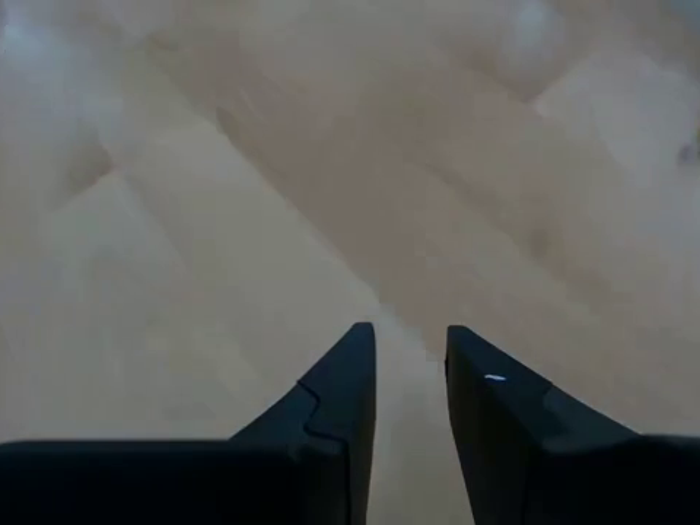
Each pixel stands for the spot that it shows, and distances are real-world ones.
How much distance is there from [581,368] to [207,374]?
11.3cm

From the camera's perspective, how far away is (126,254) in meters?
0.184

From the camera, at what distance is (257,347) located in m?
0.154

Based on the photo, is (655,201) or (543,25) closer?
(655,201)

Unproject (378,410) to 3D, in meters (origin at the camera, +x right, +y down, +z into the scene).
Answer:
(0.008, 0.043, 0.137)

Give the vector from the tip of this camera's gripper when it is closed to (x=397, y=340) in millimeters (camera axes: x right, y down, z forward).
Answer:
(2, 5, 36)

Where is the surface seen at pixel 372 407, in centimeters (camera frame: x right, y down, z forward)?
(0.4, 2.8, 9.1)

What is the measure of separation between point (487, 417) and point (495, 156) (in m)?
0.114

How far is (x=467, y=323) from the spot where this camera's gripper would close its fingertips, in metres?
0.040

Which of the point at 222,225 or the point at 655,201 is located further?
the point at 222,225

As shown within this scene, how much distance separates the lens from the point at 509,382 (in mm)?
73

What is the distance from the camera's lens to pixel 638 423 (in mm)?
120

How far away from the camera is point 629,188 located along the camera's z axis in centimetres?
14.8

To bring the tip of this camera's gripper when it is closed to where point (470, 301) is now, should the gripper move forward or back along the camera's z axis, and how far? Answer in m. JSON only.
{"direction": "forward", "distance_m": 0.036}

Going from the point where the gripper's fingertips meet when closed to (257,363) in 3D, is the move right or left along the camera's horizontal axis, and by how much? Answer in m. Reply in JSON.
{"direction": "left", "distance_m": 0.042}

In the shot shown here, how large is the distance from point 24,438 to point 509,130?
197mm

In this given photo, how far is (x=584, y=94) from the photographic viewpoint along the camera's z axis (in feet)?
0.550

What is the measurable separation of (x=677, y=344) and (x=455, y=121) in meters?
0.102

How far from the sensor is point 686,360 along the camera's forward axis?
124 millimetres

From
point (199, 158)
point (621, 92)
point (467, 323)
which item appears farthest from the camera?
point (199, 158)

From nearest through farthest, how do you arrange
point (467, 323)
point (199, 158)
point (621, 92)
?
point (467, 323) → point (621, 92) → point (199, 158)

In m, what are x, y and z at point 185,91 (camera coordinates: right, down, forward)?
(-0.075, -0.078, 0.218)

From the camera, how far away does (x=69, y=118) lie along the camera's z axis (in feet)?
0.751

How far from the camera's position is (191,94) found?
21.6 centimetres

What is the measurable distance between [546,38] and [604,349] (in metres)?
0.123

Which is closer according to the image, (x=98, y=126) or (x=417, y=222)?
(x=417, y=222)
